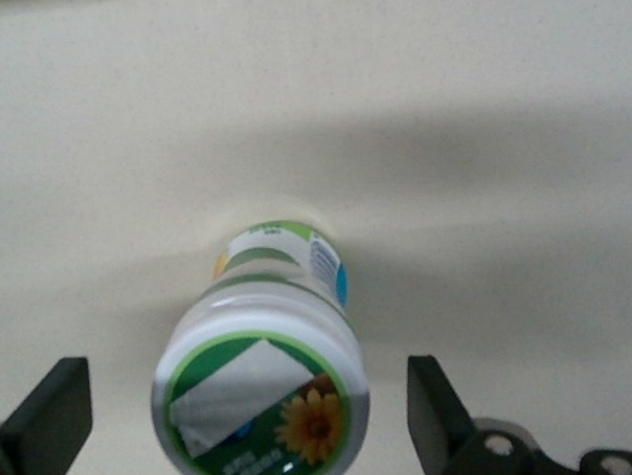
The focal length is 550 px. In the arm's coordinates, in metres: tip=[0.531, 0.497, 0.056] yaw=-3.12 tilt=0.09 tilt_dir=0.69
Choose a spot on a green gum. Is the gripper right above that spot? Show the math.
Green gum: at (262, 401)
Spot straight below the gripper: (251, 361)
Error right in the picture ≈ 0.007 m
Error up in the picture ≈ 0.009 m, after correcting for the viewing angle (in raw pixels, the point is below the landing spot)
Picture right, in the arm's axes = (cos(yaw), sin(yaw)) = (cos(-3.12), sin(-3.12)) = (-1.000, -0.022)
Picture up, in the arm's axes = (-sin(yaw), cos(yaw)) = (0.022, -1.000)
Move = error right × picture right + error up × picture up = 0.007 × (-1.000, -0.022) + 0.009 × (0.022, -1.000) = (-0.007, -0.009) m
Target = tip + move = (0.531, 0.497) + (-0.007, -0.009) = (0.524, 0.488) m
Length of the move = √((-0.007)² + (-0.009)²) = 0.011 m
Lined up (within 0.02 m)? 0.011 < 0.02, so yes
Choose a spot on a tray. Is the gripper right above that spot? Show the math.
Tray: at (38, 118)
Spot straight below the gripper: (251, 361)
Error right in the picture ≈ -0.089 m
Error up in the picture ≈ 0.066 m
Picture right, in the arm's axes = (cos(yaw), sin(yaw)) = (cos(-3.12), sin(-3.12)) = (-1.000, -0.022)
Picture up, in the arm's axes = (-sin(yaw), cos(yaw)) = (0.022, -1.000)
Move = error right × picture right + error up × picture up = -0.089 × (-1.000, -0.022) + 0.066 × (0.022, -1.000) = (0.090, -0.064) m
Target = tip + move = (0.531, 0.497) + (0.090, -0.064) = (0.621, 0.433) m
Length of the move = √(0.090² + (-0.064)²) = 0.110 m
Lined up (within 0.02 m)? 0.110 ≥ 0.02, so no
